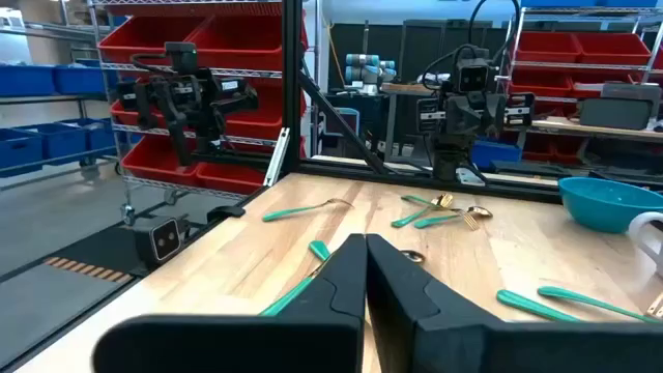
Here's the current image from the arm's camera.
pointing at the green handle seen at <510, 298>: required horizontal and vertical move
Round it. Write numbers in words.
seven inches right, seven inches down
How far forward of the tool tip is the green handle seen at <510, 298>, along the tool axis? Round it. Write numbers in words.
eight inches
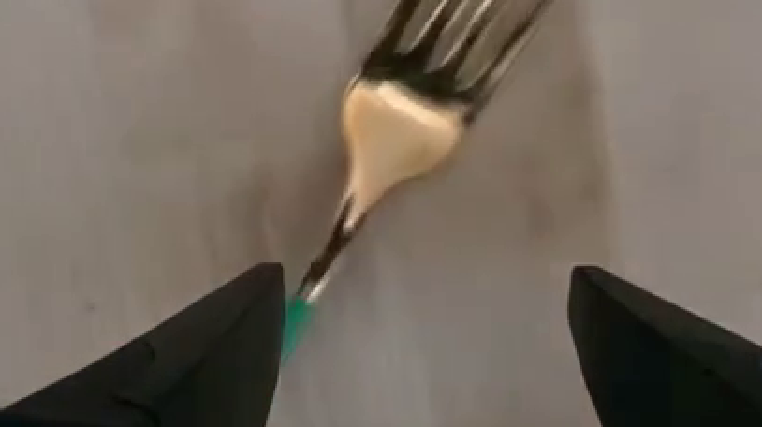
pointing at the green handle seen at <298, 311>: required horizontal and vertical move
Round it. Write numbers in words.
one inch left, one inch down
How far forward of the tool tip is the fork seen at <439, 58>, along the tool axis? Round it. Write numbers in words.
one inch
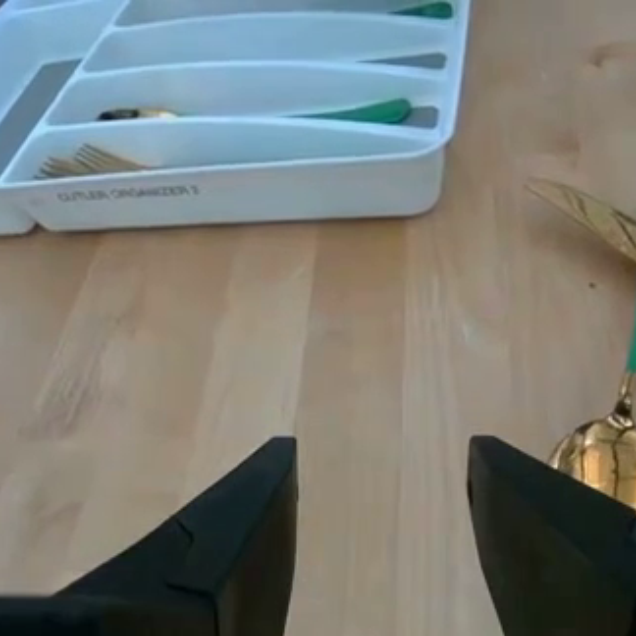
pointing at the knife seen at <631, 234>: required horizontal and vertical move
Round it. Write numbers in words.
five inches right, zero inches up
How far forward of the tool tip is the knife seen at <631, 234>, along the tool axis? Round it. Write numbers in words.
seven inches
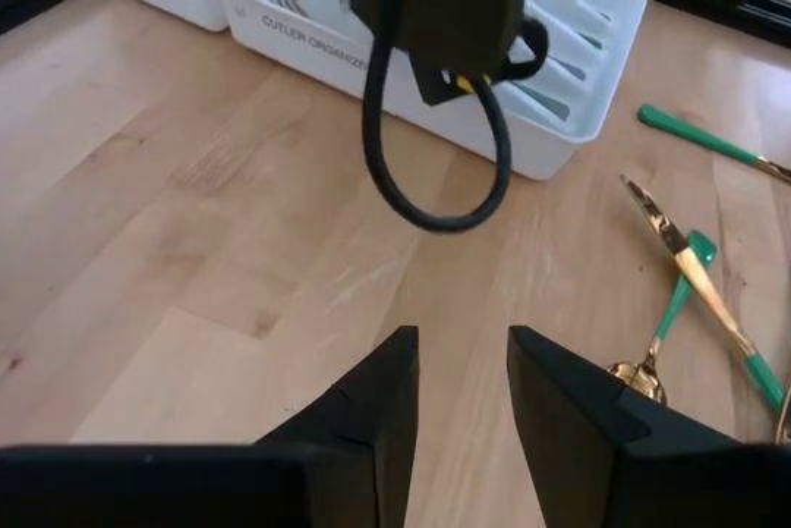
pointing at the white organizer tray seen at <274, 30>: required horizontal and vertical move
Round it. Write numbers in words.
four inches left, four inches up
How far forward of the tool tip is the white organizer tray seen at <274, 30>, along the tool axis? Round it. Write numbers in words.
ten inches
